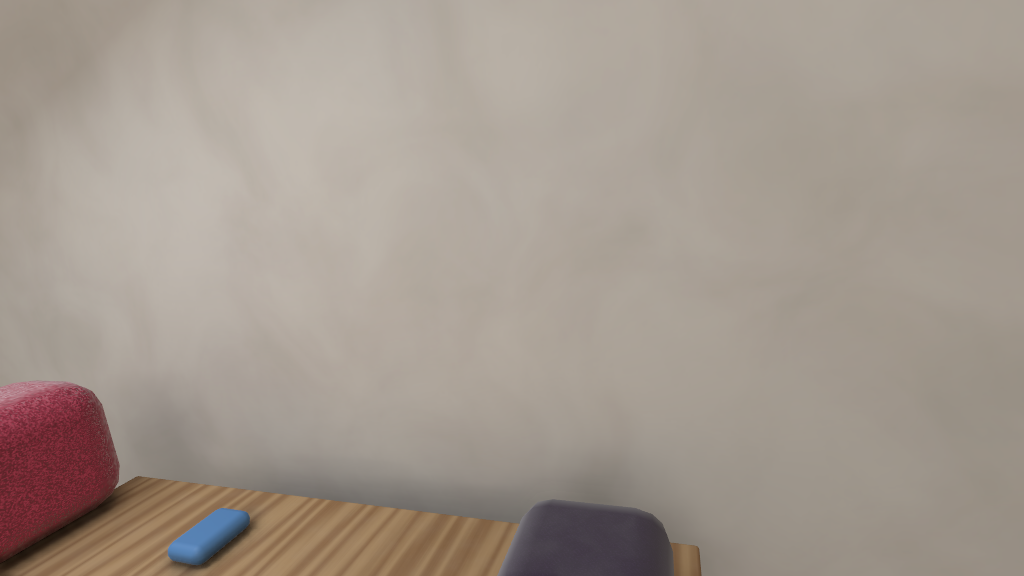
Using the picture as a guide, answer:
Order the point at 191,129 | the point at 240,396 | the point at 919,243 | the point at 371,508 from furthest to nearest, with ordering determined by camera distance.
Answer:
the point at 240,396 → the point at 191,129 → the point at 371,508 → the point at 919,243

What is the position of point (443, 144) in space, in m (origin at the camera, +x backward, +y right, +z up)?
(-1.056, -0.152, 0.318)

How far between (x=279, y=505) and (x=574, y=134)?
1036mm

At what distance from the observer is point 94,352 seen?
5.189ft

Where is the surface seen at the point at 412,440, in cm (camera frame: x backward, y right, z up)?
(-125.9, -26.3, -40.3)

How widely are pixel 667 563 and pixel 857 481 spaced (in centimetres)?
59.9

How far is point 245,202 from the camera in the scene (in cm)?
125.7

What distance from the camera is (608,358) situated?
41.22 inches

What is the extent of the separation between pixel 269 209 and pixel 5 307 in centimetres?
126.3

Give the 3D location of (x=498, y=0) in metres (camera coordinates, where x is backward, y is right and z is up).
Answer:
(-0.955, -0.027, 0.576)

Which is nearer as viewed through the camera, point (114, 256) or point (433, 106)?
point (433, 106)

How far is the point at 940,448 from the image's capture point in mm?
889

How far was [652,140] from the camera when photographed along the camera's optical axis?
0.925m

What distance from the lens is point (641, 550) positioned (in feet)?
1.959

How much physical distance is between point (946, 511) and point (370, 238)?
132.0cm

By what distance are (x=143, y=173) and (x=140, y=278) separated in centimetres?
32.0

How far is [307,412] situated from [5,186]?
4.158 feet

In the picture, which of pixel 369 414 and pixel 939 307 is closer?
pixel 939 307

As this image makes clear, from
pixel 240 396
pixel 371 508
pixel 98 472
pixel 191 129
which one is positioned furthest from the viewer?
pixel 240 396

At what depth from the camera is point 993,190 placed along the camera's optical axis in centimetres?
78.5

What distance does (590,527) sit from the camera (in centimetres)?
64.2

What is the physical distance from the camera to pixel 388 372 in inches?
48.64

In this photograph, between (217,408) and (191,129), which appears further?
(217,408)
